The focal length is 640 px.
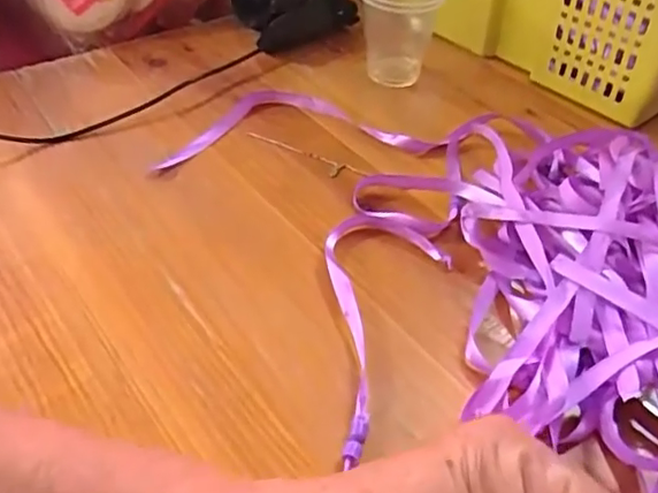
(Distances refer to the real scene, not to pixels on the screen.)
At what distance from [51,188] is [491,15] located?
398mm

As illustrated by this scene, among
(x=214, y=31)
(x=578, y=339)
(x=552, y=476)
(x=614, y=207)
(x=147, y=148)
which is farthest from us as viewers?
(x=214, y=31)

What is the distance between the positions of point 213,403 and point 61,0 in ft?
1.393

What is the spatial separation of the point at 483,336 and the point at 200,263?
16.5cm

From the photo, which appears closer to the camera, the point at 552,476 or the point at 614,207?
the point at 552,476

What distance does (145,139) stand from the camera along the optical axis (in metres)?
0.479

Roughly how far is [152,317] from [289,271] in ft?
0.256

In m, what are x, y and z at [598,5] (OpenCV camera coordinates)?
(0.204, -0.182, 0.475)

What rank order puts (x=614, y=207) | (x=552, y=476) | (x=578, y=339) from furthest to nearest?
(x=614, y=207) > (x=578, y=339) > (x=552, y=476)

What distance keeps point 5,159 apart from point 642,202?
41.7 cm

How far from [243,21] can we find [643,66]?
352 mm

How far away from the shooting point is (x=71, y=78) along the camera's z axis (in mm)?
520

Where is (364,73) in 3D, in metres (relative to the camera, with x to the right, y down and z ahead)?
(0.030, -0.149, 0.550)

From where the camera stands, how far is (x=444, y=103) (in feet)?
1.765

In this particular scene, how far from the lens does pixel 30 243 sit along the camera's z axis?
1.250ft

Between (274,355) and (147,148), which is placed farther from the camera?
(147,148)

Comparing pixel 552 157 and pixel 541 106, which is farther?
pixel 541 106

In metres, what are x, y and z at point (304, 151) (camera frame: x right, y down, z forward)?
(-0.018, -0.069, 0.466)

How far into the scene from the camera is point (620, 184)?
1.204ft

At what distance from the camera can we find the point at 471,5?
56.9 centimetres

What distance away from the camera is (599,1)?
0.473 m

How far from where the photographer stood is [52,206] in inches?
16.16

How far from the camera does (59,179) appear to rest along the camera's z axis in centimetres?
43.4
